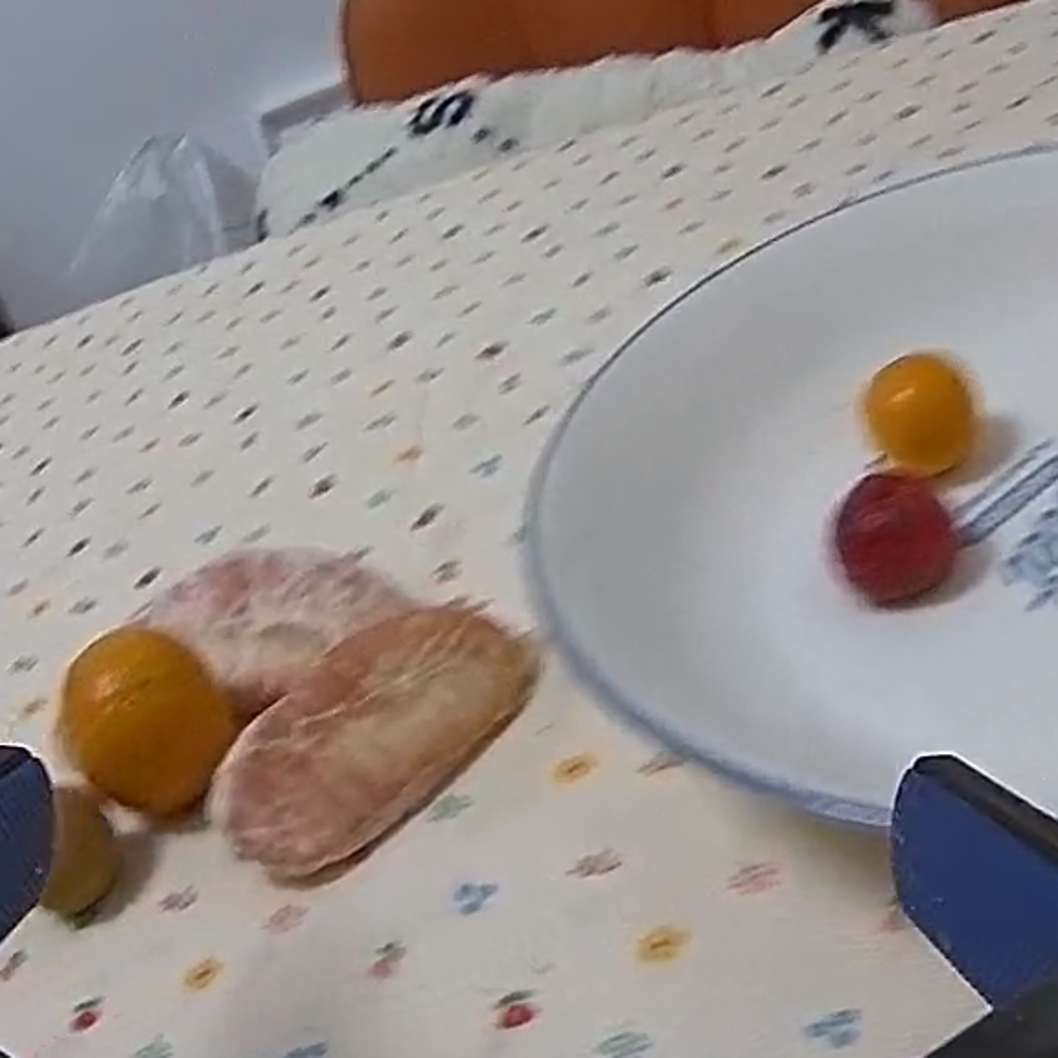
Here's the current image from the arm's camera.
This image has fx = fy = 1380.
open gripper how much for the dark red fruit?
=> Around 22 millimeters.
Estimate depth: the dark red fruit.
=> Around 239 millimeters.
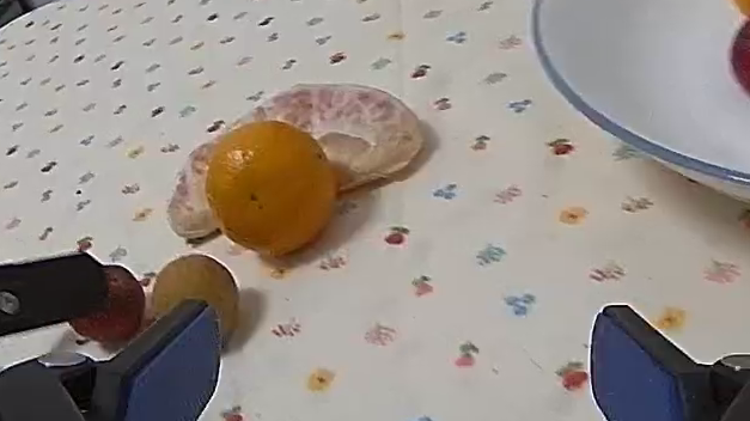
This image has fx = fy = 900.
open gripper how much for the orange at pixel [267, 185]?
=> Around 37 millimeters.
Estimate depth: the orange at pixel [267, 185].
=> Around 250 millimeters.
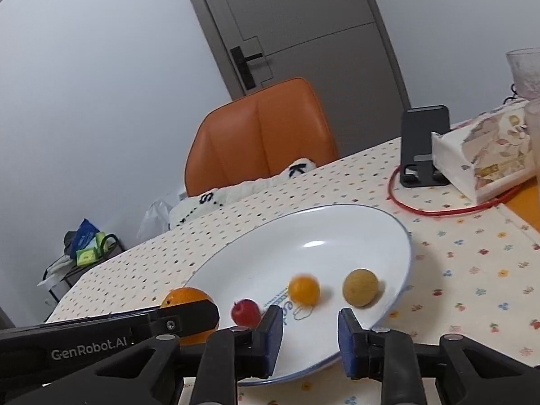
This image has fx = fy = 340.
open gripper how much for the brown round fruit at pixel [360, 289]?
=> Around 27 millimeters.
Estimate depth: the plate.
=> Around 315 millimeters.
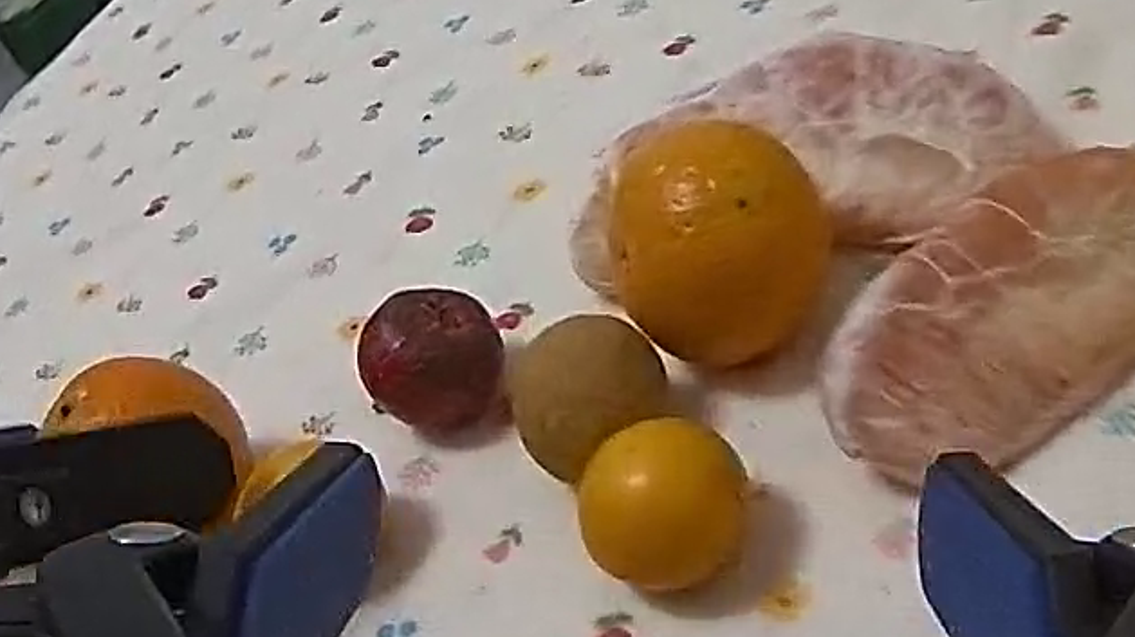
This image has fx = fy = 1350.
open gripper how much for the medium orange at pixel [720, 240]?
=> Around 35 millimeters.
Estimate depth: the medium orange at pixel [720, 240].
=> Around 208 millimeters.
